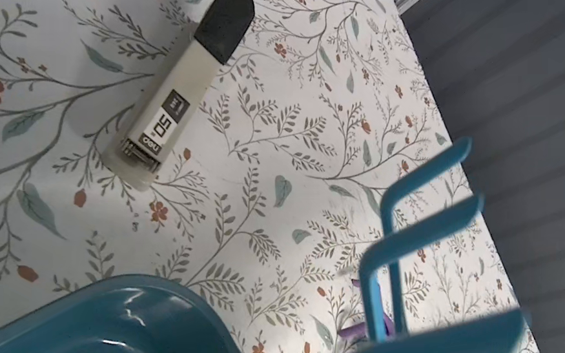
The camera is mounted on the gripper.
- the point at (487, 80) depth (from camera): 66 centimeters
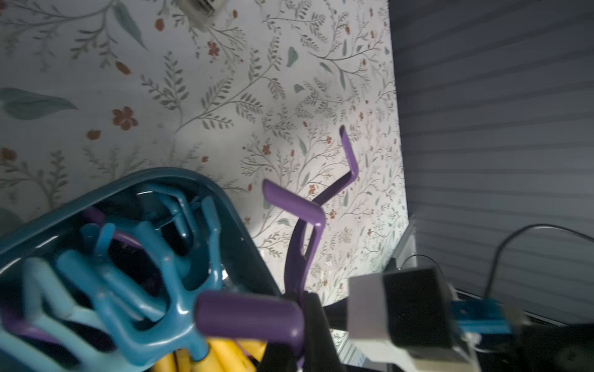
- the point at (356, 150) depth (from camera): 42 centimeters
